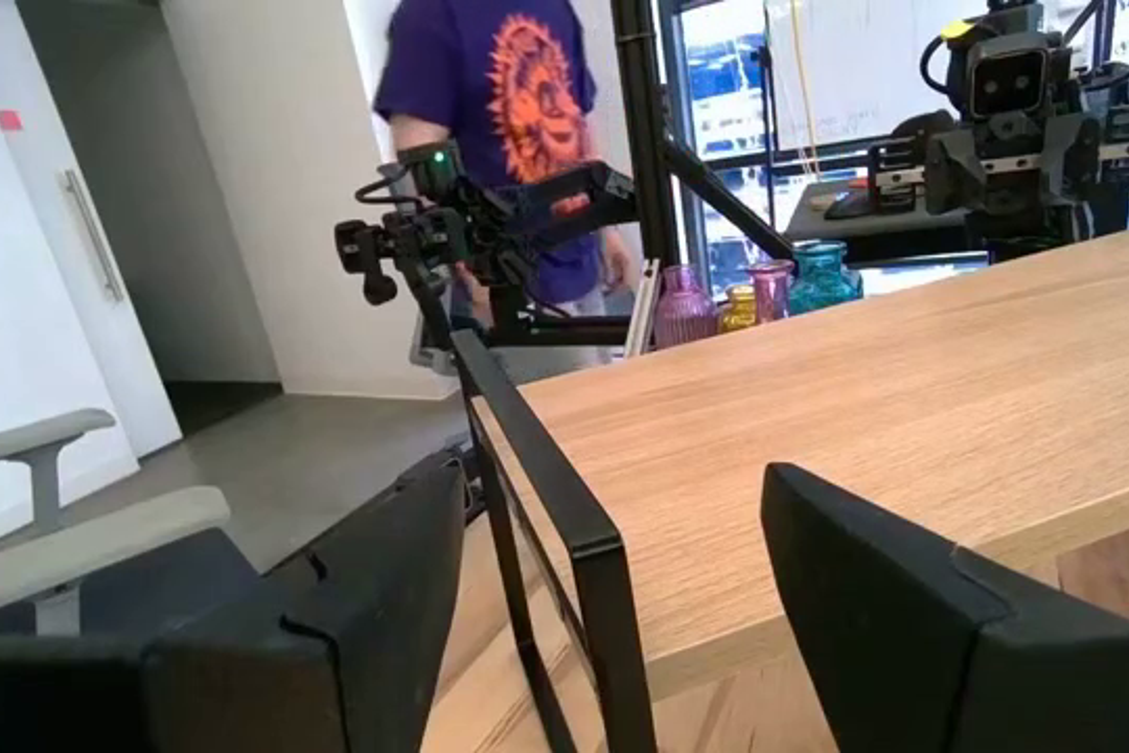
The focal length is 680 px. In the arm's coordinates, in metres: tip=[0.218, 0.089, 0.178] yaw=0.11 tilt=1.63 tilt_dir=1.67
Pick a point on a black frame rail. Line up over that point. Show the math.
Black frame rail: at (607, 639)
Spot straight below the gripper: (653, 738)
Gap right in the image: about -0.006 m
Gap up in the image: about 0.016 m
Image right, in the arm's axes = (cos(yaw), sin(yaw)) = (cos(0.11), sin(0.11)) = (0.994, 0.110)
Image up, in the arm's axes = (-sin(yaw), cos(yaw)) = (-0.110, 0.994)
Move = gap right * image right + gap up * image up = -0.006 * (0.994, 0.110) + 0.016 * (-0.110, 0.994) = (-0.008, 0.015) m
New position = tip + move = (0.218, 0.089) + (-0.008, 0.015) = (0.210, 0.104) m
Length of the move = sqrt((-0.008)^2 + 0.015^2) = 0.017 m
Lined up to begin with (within 0.02 m)? 0.017 < 0.02, so yes
